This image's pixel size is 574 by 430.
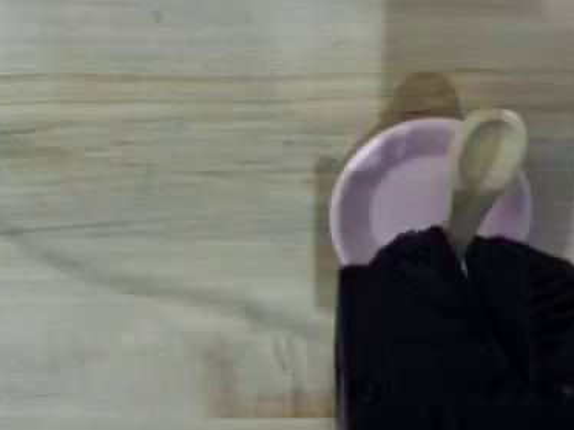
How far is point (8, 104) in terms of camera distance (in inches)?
8.62

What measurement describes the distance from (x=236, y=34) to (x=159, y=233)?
86 mm

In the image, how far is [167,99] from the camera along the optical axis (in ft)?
0.710

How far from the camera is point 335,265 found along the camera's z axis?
0.239 m

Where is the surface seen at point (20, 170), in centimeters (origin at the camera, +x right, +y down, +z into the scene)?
(-10.4, -1.8, 22.8)

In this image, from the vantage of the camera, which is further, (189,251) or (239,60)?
(189,251)

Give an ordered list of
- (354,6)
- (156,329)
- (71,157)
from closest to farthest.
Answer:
(354,6)
(71,157)
(156,329)

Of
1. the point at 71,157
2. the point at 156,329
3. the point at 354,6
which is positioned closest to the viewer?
the point at 354,6

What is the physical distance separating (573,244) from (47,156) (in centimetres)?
21.8

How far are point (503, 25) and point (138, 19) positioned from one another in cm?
13.4

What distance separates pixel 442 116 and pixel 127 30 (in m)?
0.122

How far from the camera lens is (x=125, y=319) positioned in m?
0.251

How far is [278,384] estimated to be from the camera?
0.857ft

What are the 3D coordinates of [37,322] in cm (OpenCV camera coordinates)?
(-10.7, 4.7, 25.2)

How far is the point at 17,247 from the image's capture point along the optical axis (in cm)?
24.0

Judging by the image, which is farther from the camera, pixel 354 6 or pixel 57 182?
pixel 57 182

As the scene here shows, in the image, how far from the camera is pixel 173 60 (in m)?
0.211

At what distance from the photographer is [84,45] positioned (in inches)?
8.28

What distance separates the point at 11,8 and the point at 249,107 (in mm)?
90

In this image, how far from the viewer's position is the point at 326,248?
0.236 meters

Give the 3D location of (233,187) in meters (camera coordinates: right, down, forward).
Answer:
(-0.021, -0.011, 0.228)

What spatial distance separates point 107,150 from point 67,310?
7.6 centimetres
